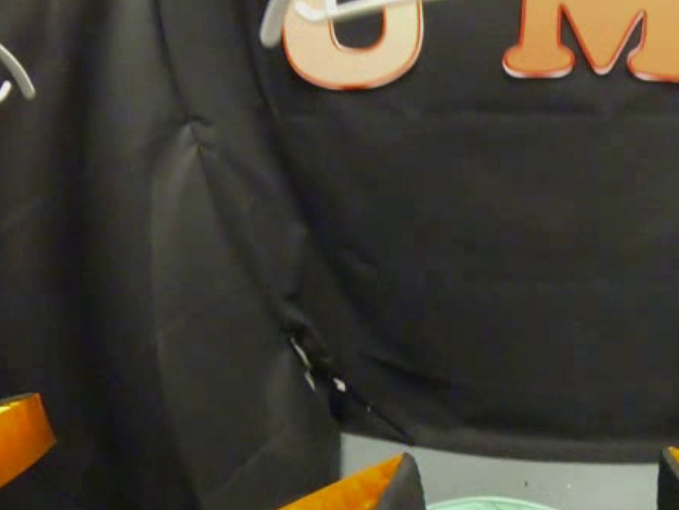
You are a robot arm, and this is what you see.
Next: depth of point (314, 469) minus depth of point (333, 97). In centimeters, please. Answer in JSON.
Answer: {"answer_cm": 36.6}
Now determine: point (479, 436) or point (613, 389), which is farther from the camera? Answer in JSON.
Answer: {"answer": "point (479, 436)"}
Quick one: depth of point (239, 194)? In centimeters, please. Answer in JSON.
Answer: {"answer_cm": 113.5}
Is the gap between the camera and point (163, 359) smaller than 200 cm? Answer in JSON.
Answer: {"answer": true}
How far is point (197, 199) from where the picture was taken? In centimeters, please. Answer in JSON.
Answer: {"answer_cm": 107.5}
